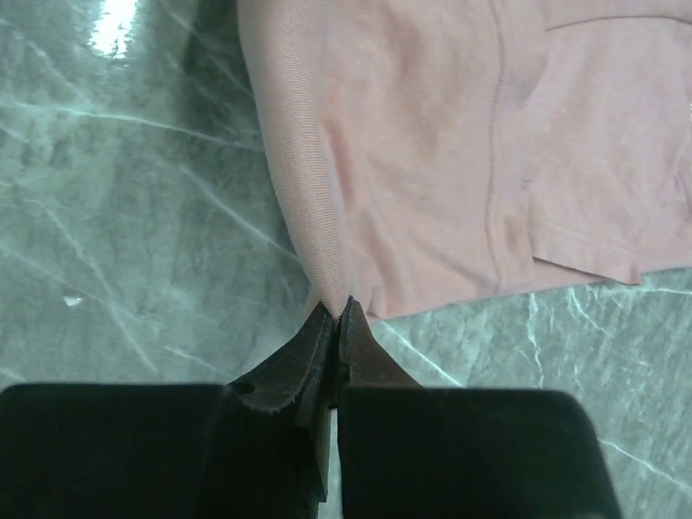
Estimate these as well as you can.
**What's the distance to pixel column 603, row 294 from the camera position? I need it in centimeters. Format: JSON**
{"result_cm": 32.0}

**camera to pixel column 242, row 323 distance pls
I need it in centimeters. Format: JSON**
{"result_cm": 23.3}

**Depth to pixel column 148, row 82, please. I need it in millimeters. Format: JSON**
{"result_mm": 194}

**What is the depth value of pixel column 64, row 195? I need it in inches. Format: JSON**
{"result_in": 7.6}

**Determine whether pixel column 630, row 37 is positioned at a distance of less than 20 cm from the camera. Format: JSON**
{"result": false}

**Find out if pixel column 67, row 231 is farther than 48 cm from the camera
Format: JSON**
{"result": false}

